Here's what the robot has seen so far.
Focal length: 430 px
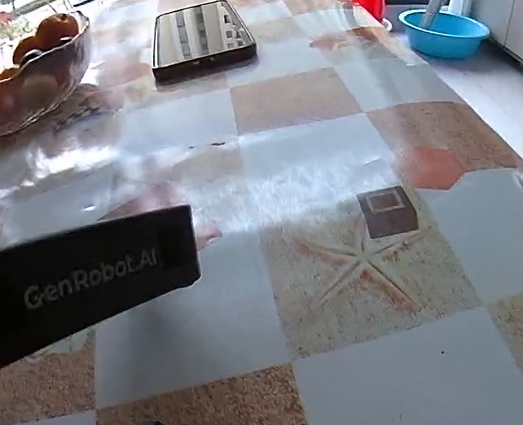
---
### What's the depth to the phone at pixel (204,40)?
31.7 centimeters.

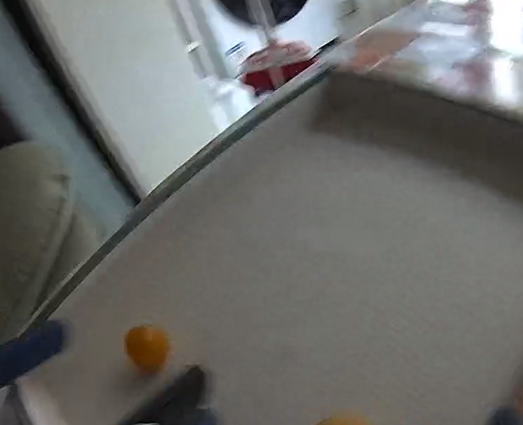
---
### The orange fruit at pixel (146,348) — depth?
19.2 centimeters.

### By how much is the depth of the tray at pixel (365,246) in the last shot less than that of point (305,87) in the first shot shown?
3.5 centimeters.

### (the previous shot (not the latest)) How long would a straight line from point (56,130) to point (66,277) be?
23.2 centimeters.

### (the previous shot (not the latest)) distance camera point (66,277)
7.5 centimeters.

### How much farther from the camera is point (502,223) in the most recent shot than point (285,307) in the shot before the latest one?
5.9 centimeters.

